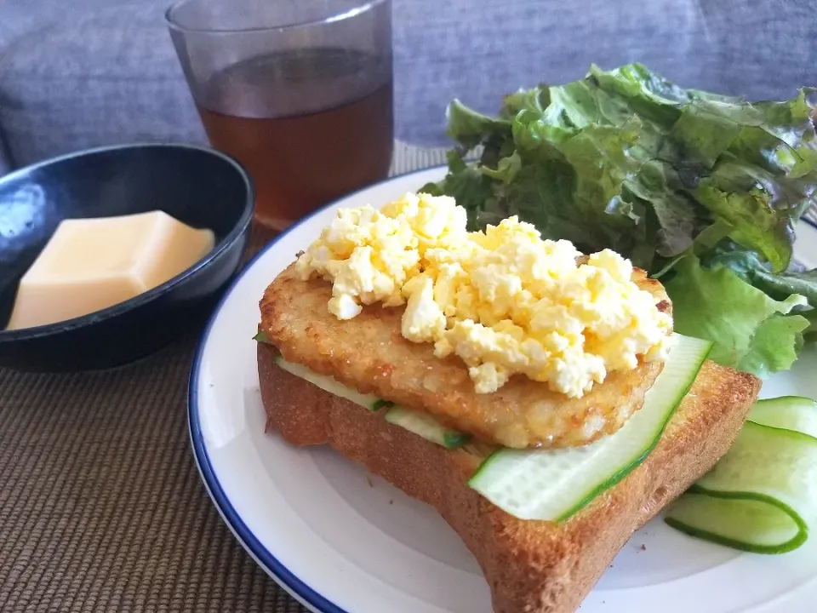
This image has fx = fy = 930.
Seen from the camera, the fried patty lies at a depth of 9 inches.
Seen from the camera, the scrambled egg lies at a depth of 9 inches.
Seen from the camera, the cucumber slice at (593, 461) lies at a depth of 9 inches.
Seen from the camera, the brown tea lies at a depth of 14 inches.
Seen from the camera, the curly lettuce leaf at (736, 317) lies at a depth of 11 inches.
